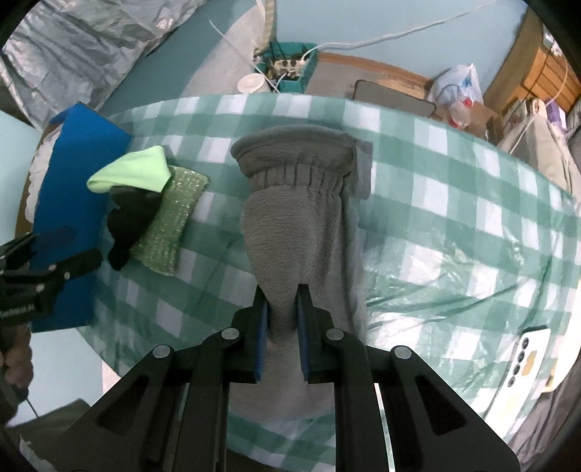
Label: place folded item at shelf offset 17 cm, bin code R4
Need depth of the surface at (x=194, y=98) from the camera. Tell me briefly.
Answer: Around 8.9 inches.
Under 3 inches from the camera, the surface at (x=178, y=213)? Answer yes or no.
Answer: No.
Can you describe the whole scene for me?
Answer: A table with a green and white checked cover is seen from above, with a gathered grey fabric item lying on it beneath the black gripper. To the left are a few smaller cloth items in pale green, black and textured green, next to a blue box, and part of another black gripper shows at the left edge. Cables, a plastic bag and other clutter sit around the far side of the table.
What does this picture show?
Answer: It shows a black robot gripper over a grey piece of fabric on a table with a green and white checked cover, with smaller cloths and a blue box to the left.
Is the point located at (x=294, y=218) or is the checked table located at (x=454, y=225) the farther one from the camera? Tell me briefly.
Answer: The checked table, by depth.
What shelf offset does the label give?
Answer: The label gives a shelf offset of 17 cm.
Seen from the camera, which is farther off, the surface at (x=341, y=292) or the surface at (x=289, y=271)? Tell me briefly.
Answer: My answer is the surface at (x=341, y=292).
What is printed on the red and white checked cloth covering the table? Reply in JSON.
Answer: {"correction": "The checked cover on the table is green and white, not red and white.", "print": "a checked pattern"}
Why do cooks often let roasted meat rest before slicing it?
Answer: Resting helps the meat hold on to more of its juices when it is cut.
